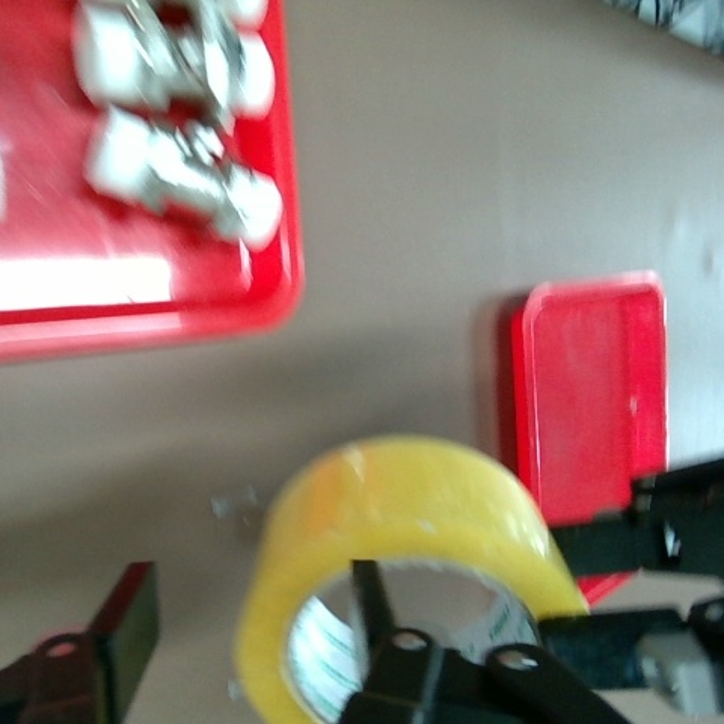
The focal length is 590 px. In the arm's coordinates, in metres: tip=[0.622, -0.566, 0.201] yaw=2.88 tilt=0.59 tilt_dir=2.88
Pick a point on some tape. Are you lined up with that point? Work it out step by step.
Tape: pixel (426, 506)
Spot straight below the gripper: (73, 455)
Error right in the image ~ 0.066 m
Error up in the image ~ 0.012 m, after correcting for the viewing angle (in raw pixels, the point is below the landing spot)
Image right, in the arm's axes = (cos(yaw), sin(yaw)) = (cos(2.88), sin(2.88)) = (-0.966, 0.259)
Image up, in the arm's axes = (-sin(yaw), cos(yaw)) = (-0.259, -0.966)
Move = error right * image right + error up * image up = 0.066 * (-0.966, 0.259) + 0.012 * (-0.259, -0.966) = (-0.067, 0.006) m
New position = tip + move = (0.622, -0.566) + (-0.067, 0.006) = (0.555, -0.560) m
Length of the move = sqrt((-0.067)**2 + 0.006**2) = 0.067 m
Lined up (within 0.02 m)? 0.067 >= 0.02, so no
